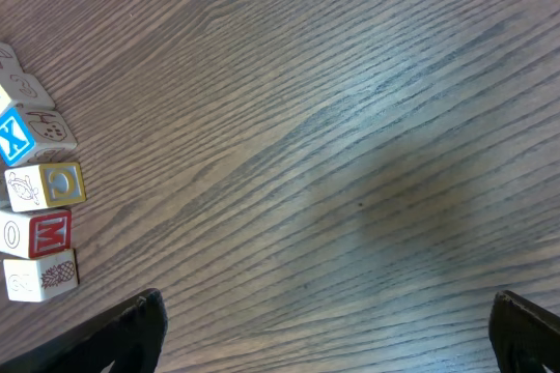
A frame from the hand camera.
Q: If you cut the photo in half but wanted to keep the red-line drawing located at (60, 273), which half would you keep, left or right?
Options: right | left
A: left
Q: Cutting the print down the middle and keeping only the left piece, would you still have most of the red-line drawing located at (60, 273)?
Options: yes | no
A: yes
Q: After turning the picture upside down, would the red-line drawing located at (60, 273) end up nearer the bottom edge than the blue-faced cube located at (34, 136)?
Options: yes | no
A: no
